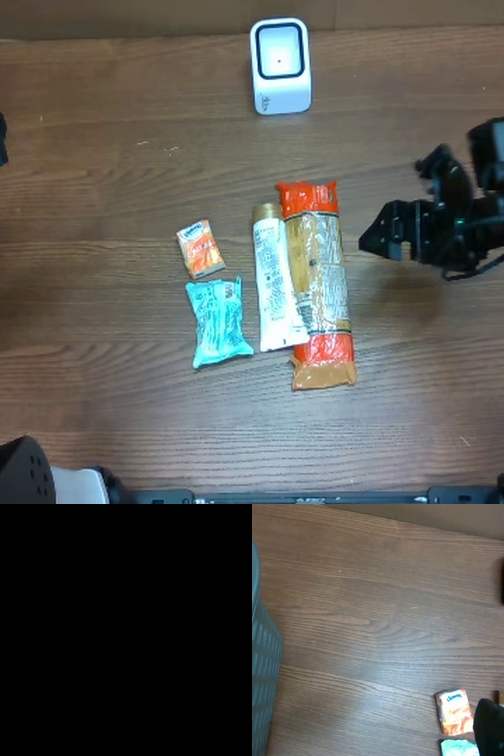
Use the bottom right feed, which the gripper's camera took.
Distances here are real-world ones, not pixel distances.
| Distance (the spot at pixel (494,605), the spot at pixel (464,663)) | 5.9 in. |
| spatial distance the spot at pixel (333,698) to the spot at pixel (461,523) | 18.9 in. |
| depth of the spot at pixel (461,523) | 21.4 in. |
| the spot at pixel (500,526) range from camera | 21.1 in. |
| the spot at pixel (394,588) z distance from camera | 19.7 in. |
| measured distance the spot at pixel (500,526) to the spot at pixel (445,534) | 4.5 in. |
